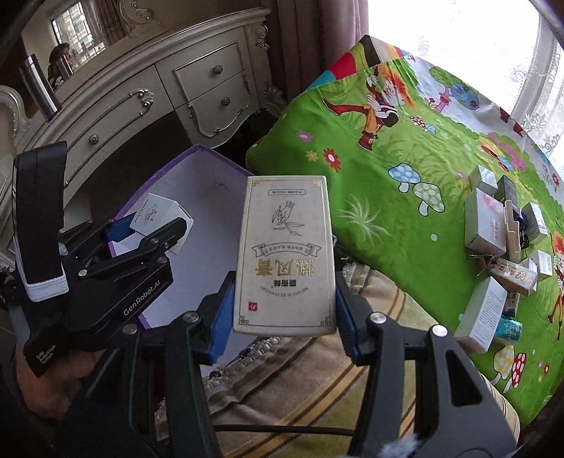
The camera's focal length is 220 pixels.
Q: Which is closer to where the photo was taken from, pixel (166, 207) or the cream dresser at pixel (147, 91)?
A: Closer: pixel (166, 207)
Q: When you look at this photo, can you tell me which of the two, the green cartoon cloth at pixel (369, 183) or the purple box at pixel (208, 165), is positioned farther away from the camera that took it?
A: Farther: the purple box
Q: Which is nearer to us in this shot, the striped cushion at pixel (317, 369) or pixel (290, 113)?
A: It's the striped cushion at pixel (317, 369).
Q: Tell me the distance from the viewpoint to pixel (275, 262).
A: It's roughly 10.7 cm from the lens.
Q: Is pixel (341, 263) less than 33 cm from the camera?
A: yes
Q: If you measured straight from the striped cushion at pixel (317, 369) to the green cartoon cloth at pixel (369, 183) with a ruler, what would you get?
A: 23.6 cm
